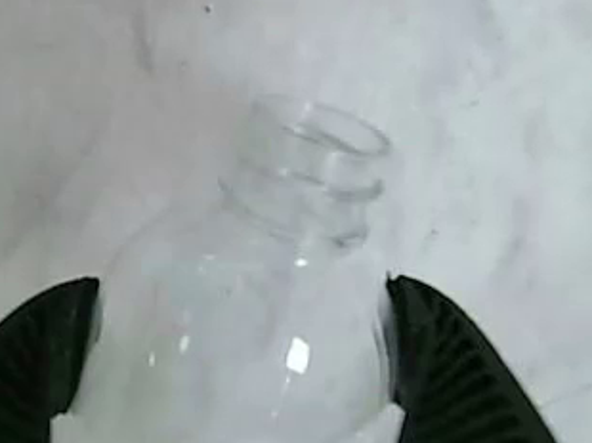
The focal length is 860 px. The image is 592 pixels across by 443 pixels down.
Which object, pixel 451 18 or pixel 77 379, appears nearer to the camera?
pixel 77 379

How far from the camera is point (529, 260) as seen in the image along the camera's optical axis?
172mm

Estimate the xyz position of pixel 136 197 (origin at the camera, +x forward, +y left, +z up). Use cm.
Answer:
(16.2, 3.0, 0.5)

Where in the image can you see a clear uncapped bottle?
(233, 348)

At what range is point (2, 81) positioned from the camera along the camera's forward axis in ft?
0.520

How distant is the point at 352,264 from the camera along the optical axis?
16.6 cm

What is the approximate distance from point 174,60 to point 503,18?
0.064 metres

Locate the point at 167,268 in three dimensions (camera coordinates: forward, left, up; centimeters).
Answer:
(16.0, 2.4, -0.9)

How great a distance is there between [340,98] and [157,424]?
7.1 centimetres

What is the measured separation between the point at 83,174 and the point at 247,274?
1.43 inches

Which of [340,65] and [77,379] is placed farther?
[340,65]

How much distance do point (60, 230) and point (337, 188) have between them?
53 mm

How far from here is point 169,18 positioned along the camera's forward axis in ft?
0.532

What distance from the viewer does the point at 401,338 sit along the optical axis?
0.400 feet

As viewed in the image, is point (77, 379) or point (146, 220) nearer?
point (77, 379)

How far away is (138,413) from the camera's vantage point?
160 mm

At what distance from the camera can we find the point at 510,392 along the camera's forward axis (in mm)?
106

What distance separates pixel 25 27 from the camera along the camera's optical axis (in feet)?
0.521
